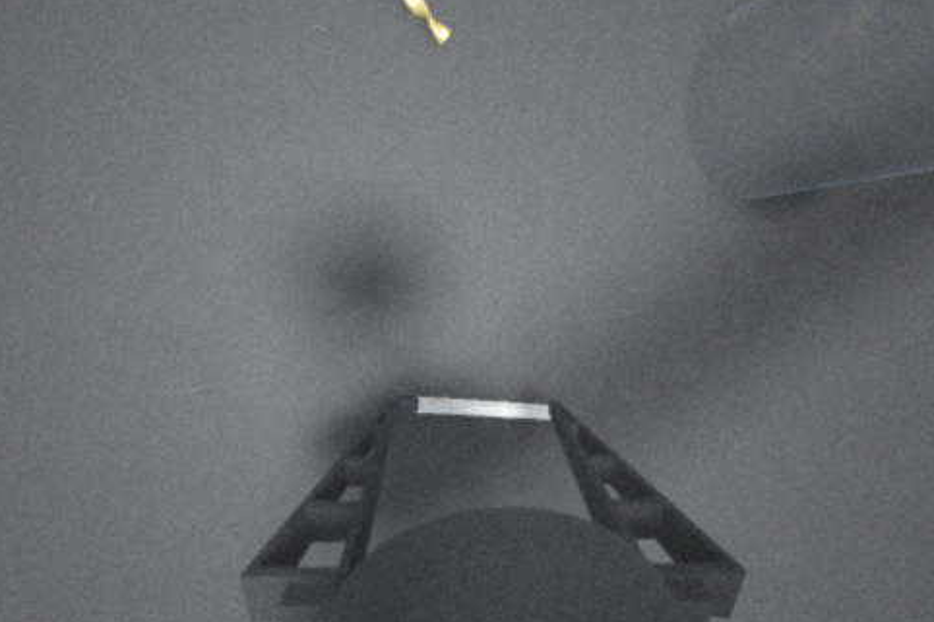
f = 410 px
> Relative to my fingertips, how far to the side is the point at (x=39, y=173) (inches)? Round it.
6 in left.
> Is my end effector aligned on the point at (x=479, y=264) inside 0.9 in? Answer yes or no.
No.
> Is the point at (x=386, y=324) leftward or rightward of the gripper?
Left.
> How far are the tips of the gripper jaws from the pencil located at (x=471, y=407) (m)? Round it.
Around 0.02 m.
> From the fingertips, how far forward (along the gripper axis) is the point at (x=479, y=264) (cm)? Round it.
Around 3 cm.
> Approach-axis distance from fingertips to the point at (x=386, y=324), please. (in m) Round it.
Around 0.02 m.
